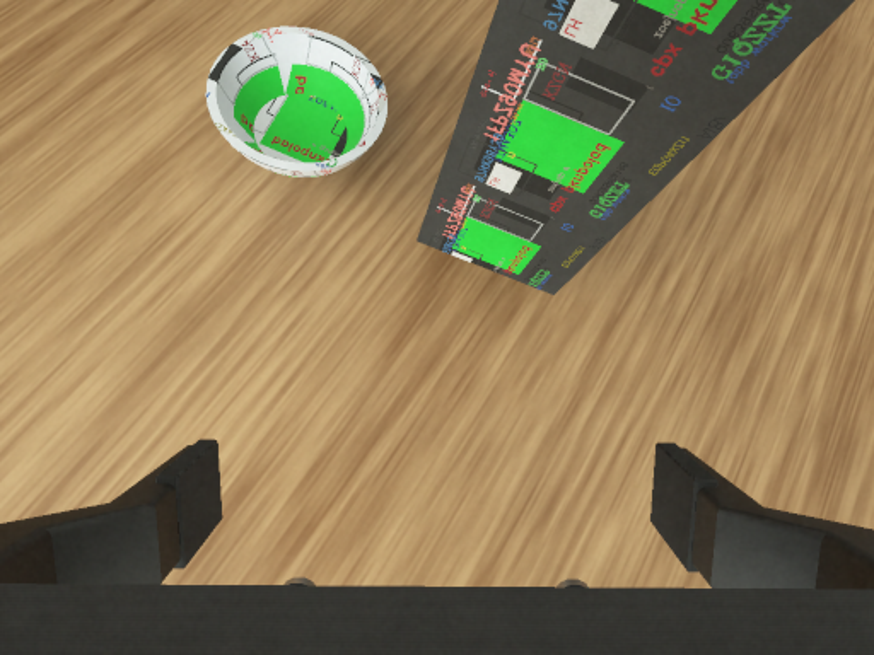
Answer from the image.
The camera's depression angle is 68 deg.
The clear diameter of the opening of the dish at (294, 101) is 5.8 cm.
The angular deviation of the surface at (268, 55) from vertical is 26 deg.
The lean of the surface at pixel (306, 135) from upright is 90 deg.
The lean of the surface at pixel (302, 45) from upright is 22 deg.
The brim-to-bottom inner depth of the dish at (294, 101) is 2.0 cm.
